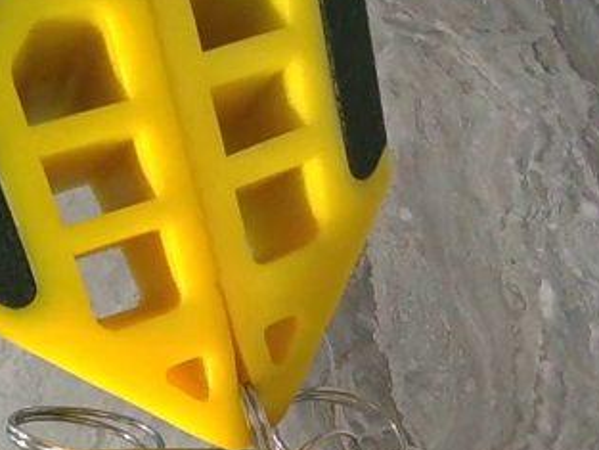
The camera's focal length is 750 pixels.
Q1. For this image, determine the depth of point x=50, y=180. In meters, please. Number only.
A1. 0.080

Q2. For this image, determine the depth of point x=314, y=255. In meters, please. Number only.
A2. 0.091

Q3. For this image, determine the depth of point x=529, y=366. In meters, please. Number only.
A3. 0.488

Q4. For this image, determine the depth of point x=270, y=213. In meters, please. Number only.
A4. 0.097

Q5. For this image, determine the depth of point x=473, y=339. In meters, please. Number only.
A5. 0.484

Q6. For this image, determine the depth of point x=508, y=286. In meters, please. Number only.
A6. 0.521

